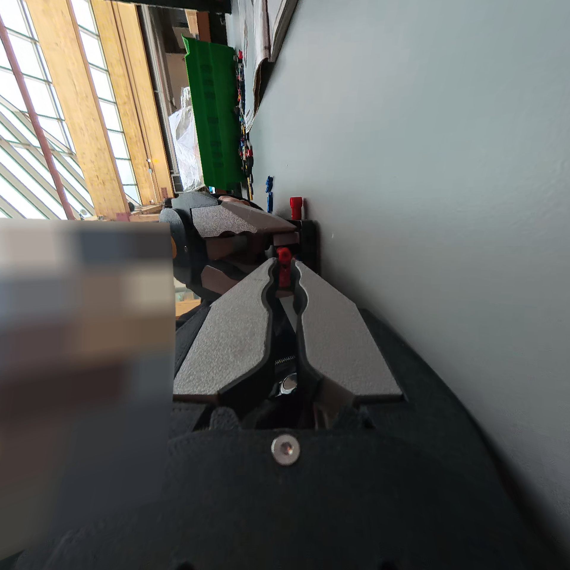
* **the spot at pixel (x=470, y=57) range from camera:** 5cm
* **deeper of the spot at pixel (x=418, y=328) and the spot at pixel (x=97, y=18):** the spot at pixel (x=97, y=18)
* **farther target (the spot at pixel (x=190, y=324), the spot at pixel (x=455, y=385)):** the spot at pixel (x=190, y=324)
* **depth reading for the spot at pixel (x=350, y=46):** 9cm
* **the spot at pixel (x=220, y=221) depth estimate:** 19cm
